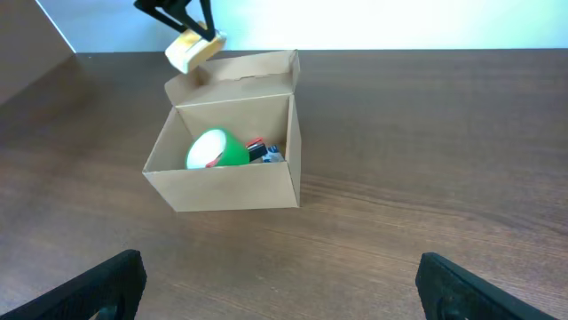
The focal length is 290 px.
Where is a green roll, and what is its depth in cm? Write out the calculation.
Pixel: (216, 145)
Edges: (189, 149), (243, 145)
Span in pixels = sqrt((243 - 189)^2 + (149 - 145)^2) = 54 px
Actual span: about 8.2 cm
Depth = focal length * actual span / span in pixels = 290 * 8.2 / 54 = 44.0 cm
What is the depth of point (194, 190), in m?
0.398
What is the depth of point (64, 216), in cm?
47.9
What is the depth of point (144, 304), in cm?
35.5
